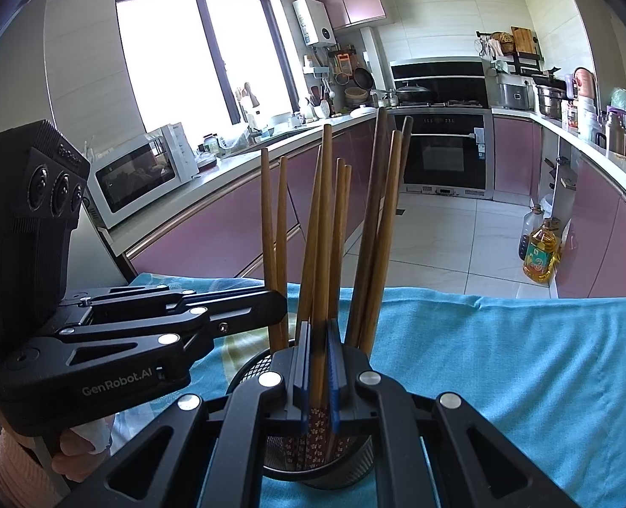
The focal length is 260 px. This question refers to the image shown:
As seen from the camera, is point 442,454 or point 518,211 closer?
point 442,454

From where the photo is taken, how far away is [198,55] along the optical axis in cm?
125.3

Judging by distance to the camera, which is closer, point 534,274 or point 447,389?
point 447,389

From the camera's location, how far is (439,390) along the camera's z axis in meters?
0.189

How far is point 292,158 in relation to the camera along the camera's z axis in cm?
115.8

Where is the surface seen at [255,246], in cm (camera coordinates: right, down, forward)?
(-23.3, -3.3, 104.6)

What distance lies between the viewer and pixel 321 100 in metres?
2.007

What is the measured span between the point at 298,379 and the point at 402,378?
0.174 m

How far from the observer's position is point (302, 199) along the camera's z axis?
4.116ft

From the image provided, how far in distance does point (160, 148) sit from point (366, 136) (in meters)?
1.450

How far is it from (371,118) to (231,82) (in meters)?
1.077

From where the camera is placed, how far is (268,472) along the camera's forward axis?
0.092 meters

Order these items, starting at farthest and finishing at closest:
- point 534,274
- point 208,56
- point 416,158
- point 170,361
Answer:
1. point 416,158
2. point 208,56
3. point 534,274
4. point 170,361

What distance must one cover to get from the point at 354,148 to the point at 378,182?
1687mm

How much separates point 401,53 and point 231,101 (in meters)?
1.771

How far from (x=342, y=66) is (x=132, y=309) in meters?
2.849

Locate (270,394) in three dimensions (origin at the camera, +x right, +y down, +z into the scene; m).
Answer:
(-0.014, 0.044, 0.072)

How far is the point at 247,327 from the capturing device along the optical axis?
12.1cm

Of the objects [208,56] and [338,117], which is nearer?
[208,56]

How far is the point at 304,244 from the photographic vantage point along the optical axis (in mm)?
1298

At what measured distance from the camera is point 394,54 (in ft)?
6.511

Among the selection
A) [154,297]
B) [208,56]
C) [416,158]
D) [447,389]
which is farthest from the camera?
[416,158]

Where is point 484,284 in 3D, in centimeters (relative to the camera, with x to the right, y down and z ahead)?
(93.3, 15.5, 118.7)
